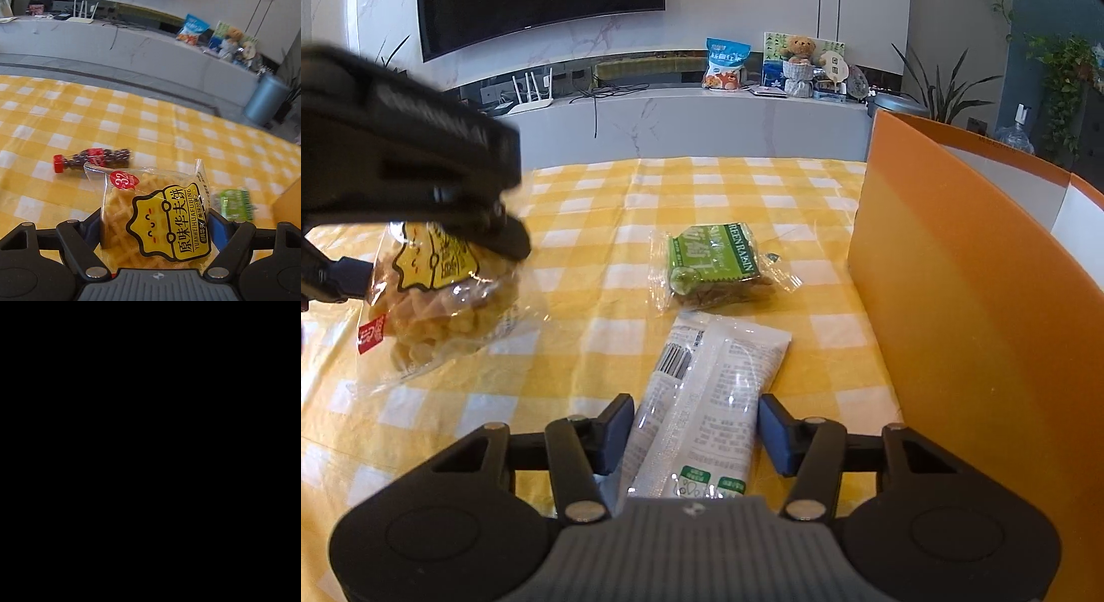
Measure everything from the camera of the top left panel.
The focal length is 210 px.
Q1. If you measured from the camera, would the grey counter at (129, 50) or the point at (162, 160) be closer?
A1. The point at (162, 160) is closer to the camera.

Q2. Is the yellow checked tablecloth at (18, 122) more in the foreground than the point at (122, 86)? Answer yes or no.
A2. Yes.

Q3. What's the distance from my viewpoint to the point at (207, 196)? Use cm. No need to be exact.
A3. It's roughly 14 cm from the lens.

Q4. How far off is the point at (177, 123) from whoever took this picture? Use cm. No need to be exact.
A4. 38 cm.

Q5. What distance is there between the yellow checked tablecloth at (18, 122) and the grey counter at (129, 50)? Use cm. No need to be exact.
A5. Around 129 cm.

Q6. Find the depth of the point at (183, 99). Use cm. No need to be exact.
A6. About 138 cm from the camera.

